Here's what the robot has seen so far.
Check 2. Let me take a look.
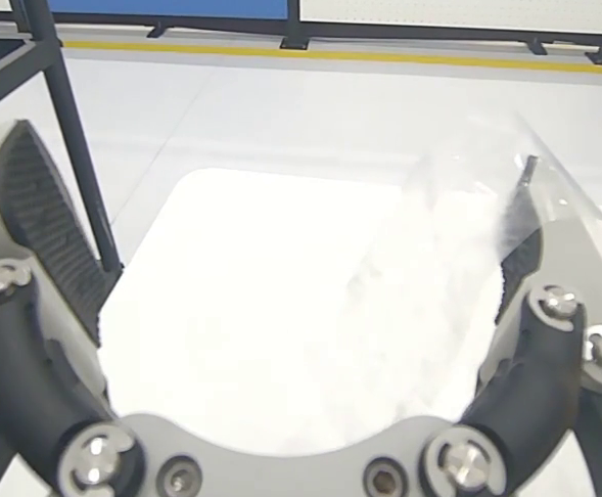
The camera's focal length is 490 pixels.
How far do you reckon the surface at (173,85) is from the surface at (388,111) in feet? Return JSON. {"result_ft": 3.0}
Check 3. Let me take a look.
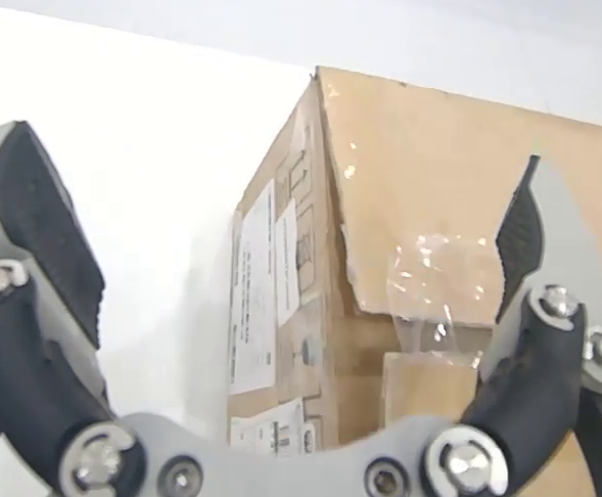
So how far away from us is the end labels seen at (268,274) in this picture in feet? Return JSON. {"result_ft": 0.8}
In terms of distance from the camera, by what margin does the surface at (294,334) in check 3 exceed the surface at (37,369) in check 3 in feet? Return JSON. {"result_ft": 0.4}
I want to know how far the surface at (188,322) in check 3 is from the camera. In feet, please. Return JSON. {"result_ft": 1.1}
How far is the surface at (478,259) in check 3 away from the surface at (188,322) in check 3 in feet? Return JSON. {"result_ft": 0.6}
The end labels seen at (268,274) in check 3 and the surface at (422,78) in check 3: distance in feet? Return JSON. {"result_ft": 4.2}
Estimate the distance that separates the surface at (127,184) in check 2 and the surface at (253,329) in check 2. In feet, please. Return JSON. {"result_ft": 4.1}
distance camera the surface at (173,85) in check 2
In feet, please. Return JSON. {"result_ft": 6.5}
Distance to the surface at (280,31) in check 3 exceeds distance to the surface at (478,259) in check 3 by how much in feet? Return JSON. {"result_ft": 3.5}
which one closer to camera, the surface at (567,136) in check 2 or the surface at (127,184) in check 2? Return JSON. {"result": "surface at (127,184) in check 2"}
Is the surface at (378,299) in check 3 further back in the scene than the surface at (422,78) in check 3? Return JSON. {"result": false}
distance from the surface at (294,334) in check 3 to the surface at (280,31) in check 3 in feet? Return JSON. {"result_ft": 4.0}
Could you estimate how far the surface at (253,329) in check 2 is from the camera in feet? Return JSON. {"result_ft": 1.2}
